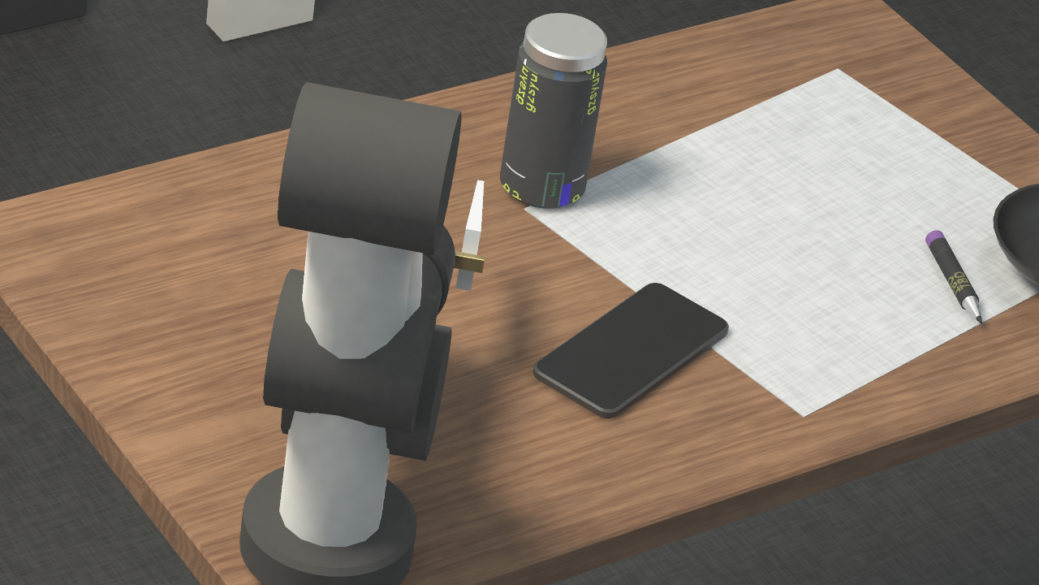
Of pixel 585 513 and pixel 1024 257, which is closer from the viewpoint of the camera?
pixel 585 513

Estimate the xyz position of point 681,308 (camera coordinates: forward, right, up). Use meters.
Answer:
(2.621, 0.120, -0.012)

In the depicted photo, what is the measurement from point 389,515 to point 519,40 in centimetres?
197.6

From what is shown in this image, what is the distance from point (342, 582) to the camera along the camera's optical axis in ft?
7.579

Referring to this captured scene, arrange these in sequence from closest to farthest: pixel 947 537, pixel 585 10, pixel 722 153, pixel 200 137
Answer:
pixel 722 153, pixel 947 537, pixel 200 137, pixel 585 10

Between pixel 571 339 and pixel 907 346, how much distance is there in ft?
0.847

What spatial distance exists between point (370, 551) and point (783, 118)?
0.690 metres

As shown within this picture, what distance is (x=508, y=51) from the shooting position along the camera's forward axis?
4.253 meters

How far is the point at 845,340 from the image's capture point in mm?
2629

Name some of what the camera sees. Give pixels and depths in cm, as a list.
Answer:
- jar (553, 110): 265.2 cm
- phone (631, 350): 257.3 cm

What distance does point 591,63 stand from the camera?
2637 mm

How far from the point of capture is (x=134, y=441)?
7.989 ft

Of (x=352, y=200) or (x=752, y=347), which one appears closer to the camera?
(x=352, y=200)

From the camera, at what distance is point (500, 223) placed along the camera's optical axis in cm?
269.2

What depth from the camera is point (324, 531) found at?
231.4 centimetres

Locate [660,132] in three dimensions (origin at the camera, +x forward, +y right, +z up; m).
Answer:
(2.818, 0.113, 0.128)

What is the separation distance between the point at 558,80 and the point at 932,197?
0.348 meters

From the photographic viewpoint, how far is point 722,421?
253.6 centimetres
